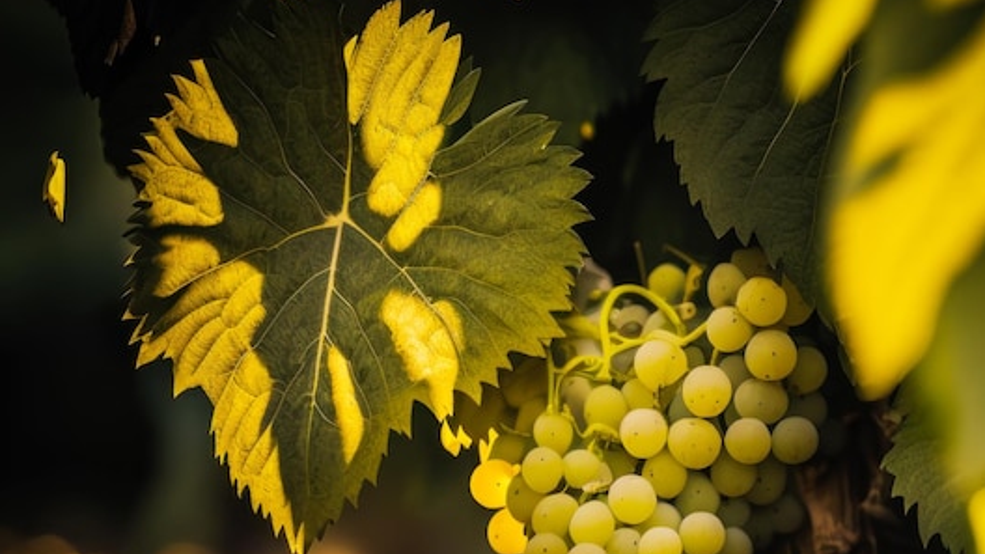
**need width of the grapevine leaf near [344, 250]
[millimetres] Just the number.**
142

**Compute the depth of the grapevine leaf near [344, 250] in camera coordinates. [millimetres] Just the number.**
413

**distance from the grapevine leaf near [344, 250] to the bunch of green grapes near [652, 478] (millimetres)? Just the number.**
103

